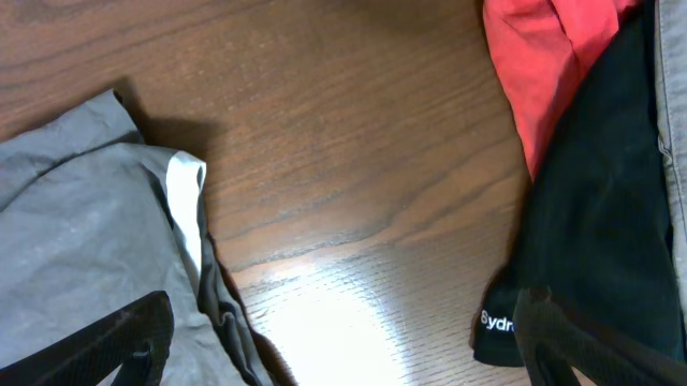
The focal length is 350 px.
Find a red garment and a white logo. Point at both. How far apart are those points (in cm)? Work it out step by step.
Red garment: pixel (550, 35), depth ~ 22.7 cm
White logo: pixel (501, 323), depth ~ 25.3 cm
Offset across the image ~ 20.0 cm
Depth offset = 25.3 - 22.7 = 2.6 cm
Straight-line distance = sqrt(offset across the image**2 + depth offset**2) = sqrt(20.0**2 + 2.6**2) = 20.2 cm
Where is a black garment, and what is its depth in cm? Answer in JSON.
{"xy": [593, 242], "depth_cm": 23.8}
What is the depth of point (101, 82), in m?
0.24
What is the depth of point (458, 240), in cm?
25.4
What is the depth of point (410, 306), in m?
0.26
